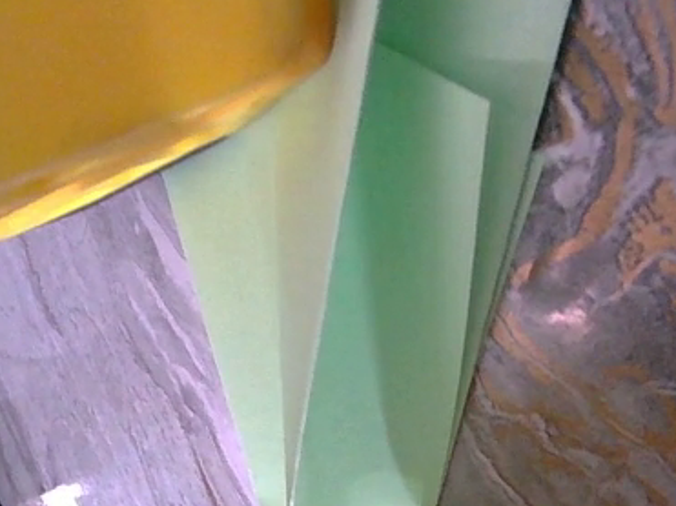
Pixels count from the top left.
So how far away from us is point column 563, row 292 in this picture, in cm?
Looks like 7.2 cm.
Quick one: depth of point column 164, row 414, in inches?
That's 6.2 in.
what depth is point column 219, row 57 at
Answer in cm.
That's 6.4 cm.
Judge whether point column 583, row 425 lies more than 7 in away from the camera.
No
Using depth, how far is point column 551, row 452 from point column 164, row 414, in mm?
About 103 mm, straight-line.
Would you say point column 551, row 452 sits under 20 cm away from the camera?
Yes
